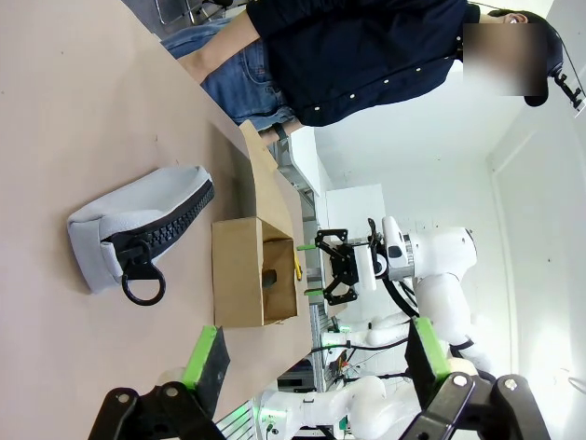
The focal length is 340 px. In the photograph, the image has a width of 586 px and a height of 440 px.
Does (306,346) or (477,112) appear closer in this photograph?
(306,346)

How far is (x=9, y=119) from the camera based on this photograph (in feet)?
0.690

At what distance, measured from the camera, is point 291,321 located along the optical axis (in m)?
0.956

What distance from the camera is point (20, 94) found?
220 millimetres

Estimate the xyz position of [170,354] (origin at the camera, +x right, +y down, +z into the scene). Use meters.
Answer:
(-0.163, 0.178, 0.402)

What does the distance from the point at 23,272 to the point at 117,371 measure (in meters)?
0.153

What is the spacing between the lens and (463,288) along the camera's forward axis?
312.1 centimetres

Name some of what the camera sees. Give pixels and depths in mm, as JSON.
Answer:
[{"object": "pouch", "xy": [143, 234], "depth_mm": 280}, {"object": "box", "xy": [240, 271], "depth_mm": 545}]

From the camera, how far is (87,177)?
30.8cm

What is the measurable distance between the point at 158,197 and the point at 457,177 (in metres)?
3.538

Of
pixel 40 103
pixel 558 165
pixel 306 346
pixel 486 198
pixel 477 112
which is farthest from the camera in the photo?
pixel 486 198

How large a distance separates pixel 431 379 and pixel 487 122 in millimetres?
3064

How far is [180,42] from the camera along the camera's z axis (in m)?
0.716

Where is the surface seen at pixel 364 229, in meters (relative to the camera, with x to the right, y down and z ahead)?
(0.514, 0.069, 2.378)

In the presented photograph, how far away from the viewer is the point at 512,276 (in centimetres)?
293.9

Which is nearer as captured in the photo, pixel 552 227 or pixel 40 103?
pixel 40 103

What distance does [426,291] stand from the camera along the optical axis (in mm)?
600

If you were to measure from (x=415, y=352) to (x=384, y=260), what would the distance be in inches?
18.09
